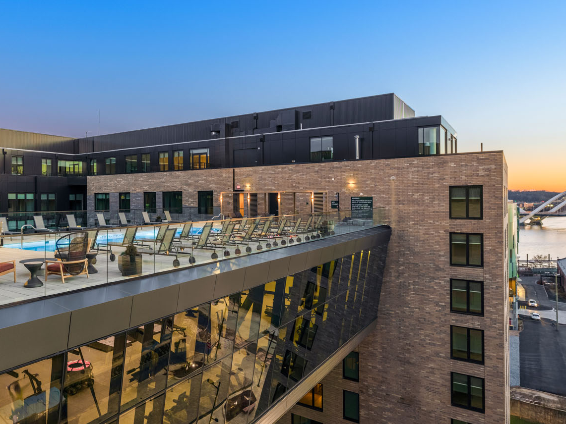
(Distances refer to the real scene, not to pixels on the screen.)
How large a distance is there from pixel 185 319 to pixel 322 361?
9474mm

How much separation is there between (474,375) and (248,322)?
44.1 feet

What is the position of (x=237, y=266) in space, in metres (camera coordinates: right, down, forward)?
(-1.22, 1.33, 9.71)

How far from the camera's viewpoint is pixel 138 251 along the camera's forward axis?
26.3ft

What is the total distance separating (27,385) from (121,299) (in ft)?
5.83

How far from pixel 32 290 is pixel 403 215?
18192 mm

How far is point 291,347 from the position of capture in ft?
44.4

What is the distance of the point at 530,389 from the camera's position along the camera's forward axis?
34.5 metres

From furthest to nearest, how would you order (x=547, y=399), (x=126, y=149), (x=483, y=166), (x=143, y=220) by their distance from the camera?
(x=126, y=149), (x=547, y=399), (x=143, y=220), (x=483, y=166)

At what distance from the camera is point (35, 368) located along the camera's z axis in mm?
5093

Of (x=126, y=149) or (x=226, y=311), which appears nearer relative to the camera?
(x=226, y=311)

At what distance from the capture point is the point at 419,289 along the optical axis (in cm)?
2063

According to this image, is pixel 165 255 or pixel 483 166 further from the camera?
pixel 483 166

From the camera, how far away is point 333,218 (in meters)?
17.4

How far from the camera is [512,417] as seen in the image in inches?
1252

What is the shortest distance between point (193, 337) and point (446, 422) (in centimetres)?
1571

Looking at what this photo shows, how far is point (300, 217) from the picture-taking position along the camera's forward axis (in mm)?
14609

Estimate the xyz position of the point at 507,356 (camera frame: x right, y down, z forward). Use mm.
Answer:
(10479, 6969, 21912)

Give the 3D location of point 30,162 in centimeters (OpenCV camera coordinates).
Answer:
(-2832, -553, 3923)

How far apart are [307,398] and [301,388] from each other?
7.96 m

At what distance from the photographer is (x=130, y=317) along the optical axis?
6.47 metres

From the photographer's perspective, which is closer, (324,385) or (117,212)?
(324,385)

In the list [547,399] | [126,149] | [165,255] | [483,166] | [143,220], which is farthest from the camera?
[126,149]
